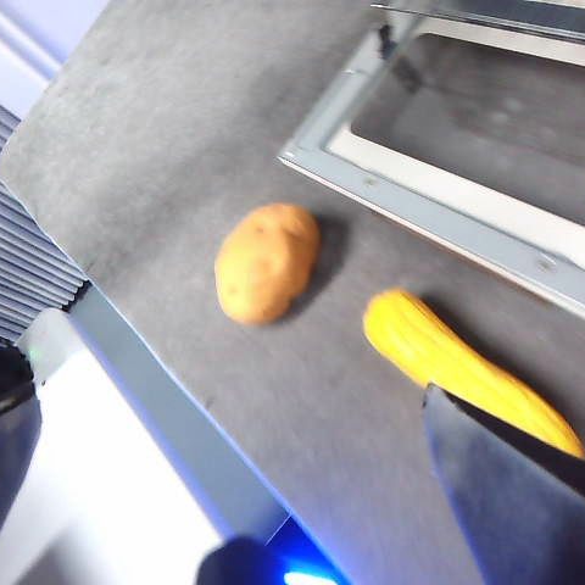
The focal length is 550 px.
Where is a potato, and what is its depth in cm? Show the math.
Pixel: (267, 261)
Edge pixels: (243, 322), (286, 203)
Size in the image = sqrt((286 - 243)**2 + (322 - 203)**2) = 127 px
Real size ~ 8.9 cm
Depth = focal length * real size / size in the image = 550 * 8.9 / 127 = 38.5 cm
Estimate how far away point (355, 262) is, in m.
0.389
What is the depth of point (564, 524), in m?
0.086
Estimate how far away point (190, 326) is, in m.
0.452
